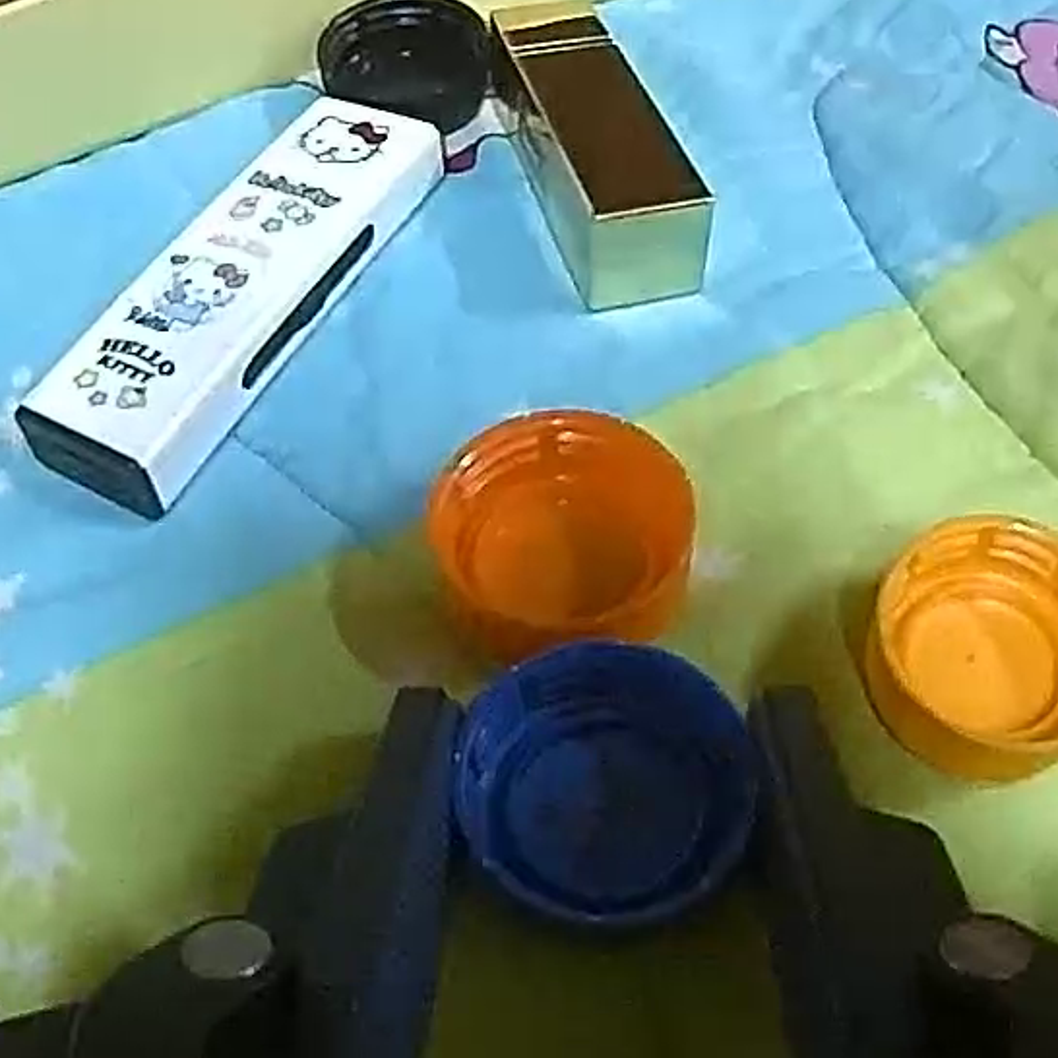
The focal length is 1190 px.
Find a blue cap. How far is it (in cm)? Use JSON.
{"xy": [597, 770], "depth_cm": 11.6}
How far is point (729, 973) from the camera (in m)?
0.111
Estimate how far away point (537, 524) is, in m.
0.142
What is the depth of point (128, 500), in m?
0.146
